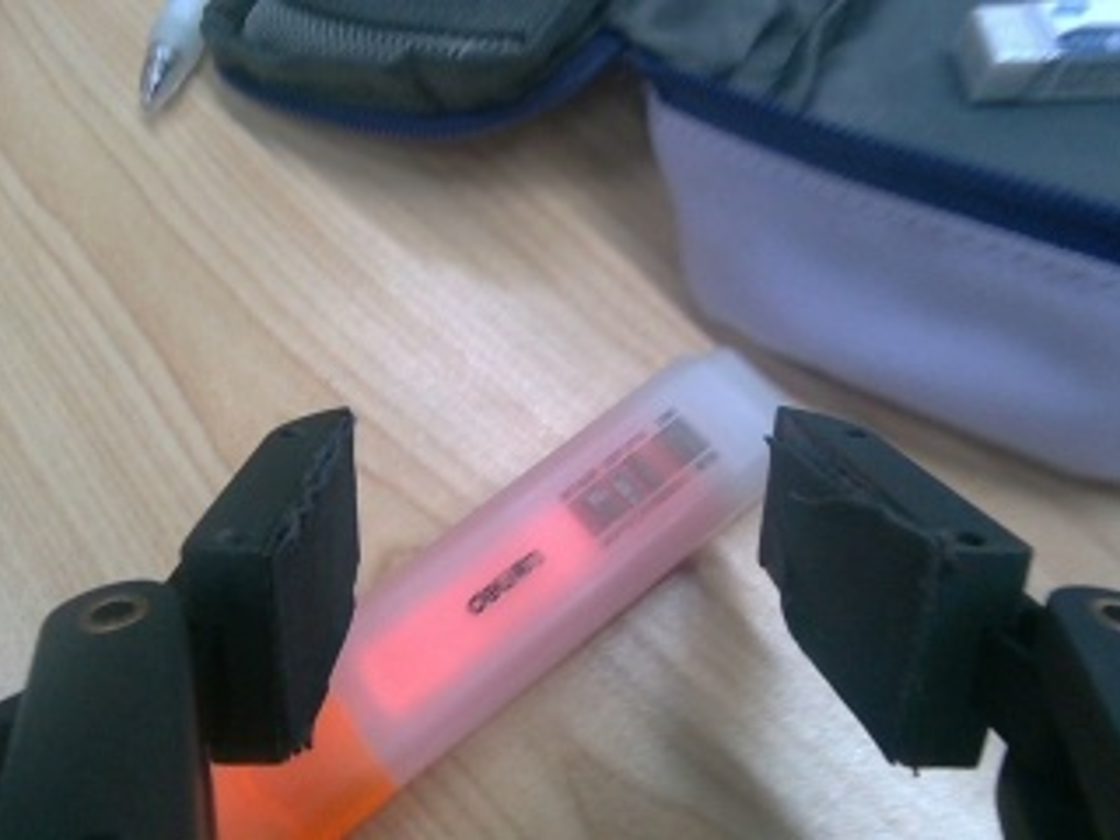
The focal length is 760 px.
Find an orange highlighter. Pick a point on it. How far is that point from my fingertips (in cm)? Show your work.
Where the fingertips would meet: pixel (555, 463), depth ~ 11.2 cm
Orange highlighter: pixel (488, 607), depth ~ 10.8 cm
Ahead = object depth - fingertip depth = 10.8 - 11.2 = -0.4 cm
Right of the fingertips ~ -1.0 cm
Down from the fingertips ~ 2.0 cm
Distance = sqrt(ahead**2 + right**2 + down**2) = sqrt((-0.4)**2 + (-1.0)**2 + 2.0**2) = 2.3 cm
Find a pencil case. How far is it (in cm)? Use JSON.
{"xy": [967, 253], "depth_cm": 10.6}
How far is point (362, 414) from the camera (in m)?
0.136
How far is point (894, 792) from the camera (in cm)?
10.5
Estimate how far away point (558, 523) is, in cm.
11.2
